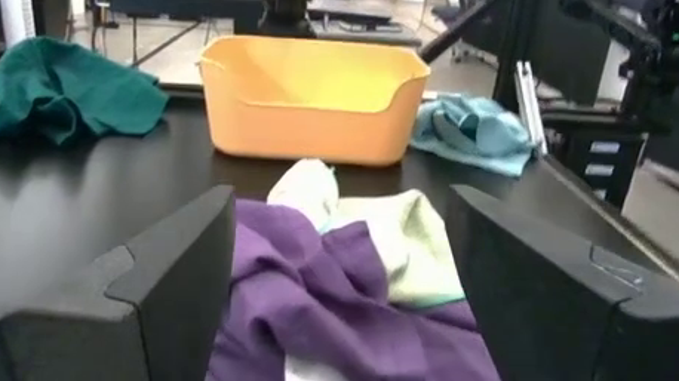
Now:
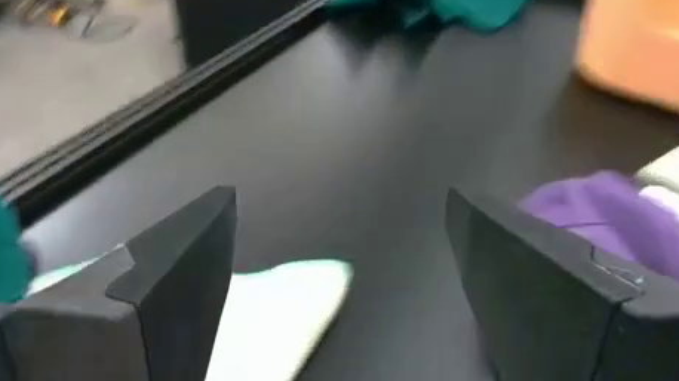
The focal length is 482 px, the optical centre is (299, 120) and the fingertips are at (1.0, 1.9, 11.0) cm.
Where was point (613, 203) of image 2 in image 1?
[256, 214]
